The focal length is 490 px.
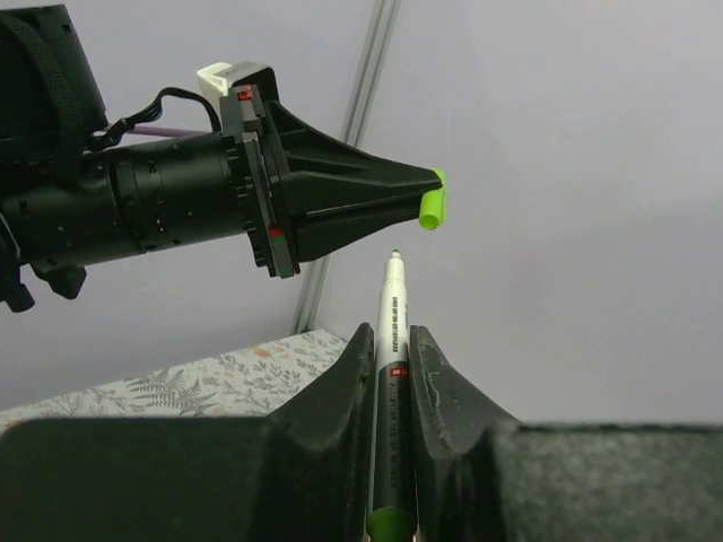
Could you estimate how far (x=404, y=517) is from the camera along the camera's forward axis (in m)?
0.09

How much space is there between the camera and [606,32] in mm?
672

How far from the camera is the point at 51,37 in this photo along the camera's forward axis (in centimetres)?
21.3

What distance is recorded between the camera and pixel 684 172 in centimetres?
62.8

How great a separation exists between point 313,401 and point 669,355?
727 millimetres

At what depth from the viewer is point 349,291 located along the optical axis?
3.231 feet

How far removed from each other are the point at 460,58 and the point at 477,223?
0.908 ft

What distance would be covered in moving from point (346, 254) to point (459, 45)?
16.97 inches

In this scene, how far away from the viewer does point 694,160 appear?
24.42 inches

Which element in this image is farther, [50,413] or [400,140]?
[400,140]

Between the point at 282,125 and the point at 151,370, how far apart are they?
63.7 cm

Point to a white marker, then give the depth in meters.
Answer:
(392, 339), 0.148 meters

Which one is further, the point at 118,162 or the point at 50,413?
the point at 50,413

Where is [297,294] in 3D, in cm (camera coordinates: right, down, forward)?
(-13.0, 4.8, 101.8)

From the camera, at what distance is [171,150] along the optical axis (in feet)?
0.82

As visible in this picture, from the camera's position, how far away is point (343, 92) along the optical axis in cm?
89.2

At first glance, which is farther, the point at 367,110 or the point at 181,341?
the point at 367,110

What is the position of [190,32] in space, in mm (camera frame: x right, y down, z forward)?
(-217, -304, 638)
